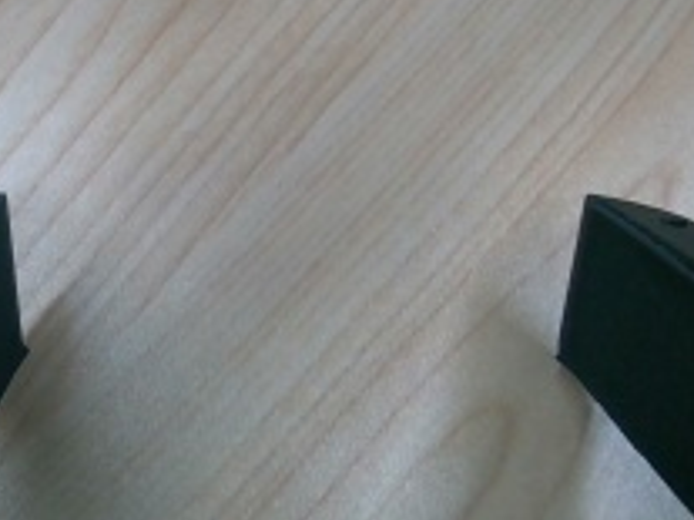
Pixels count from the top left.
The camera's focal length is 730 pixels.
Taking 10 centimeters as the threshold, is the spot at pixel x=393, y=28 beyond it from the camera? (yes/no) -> yes
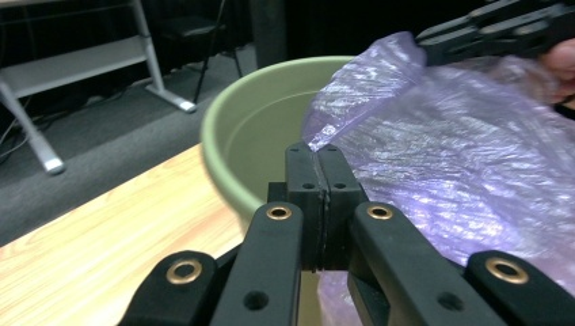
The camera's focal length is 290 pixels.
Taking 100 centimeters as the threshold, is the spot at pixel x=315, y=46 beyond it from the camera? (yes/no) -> yes
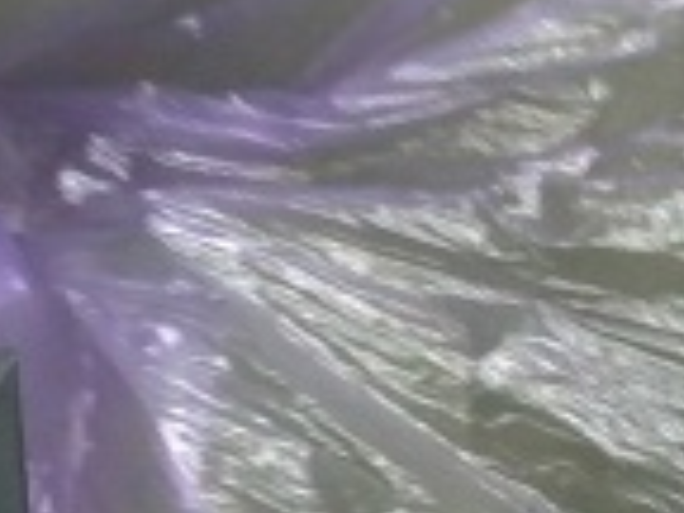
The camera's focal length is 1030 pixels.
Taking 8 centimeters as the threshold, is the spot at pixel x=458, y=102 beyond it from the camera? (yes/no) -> yes
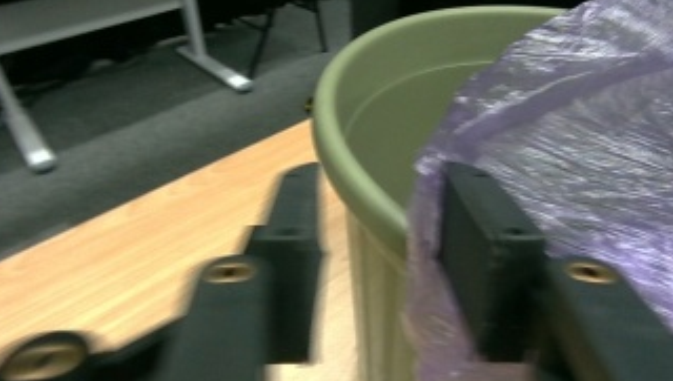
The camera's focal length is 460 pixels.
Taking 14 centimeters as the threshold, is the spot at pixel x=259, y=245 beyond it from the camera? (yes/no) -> no
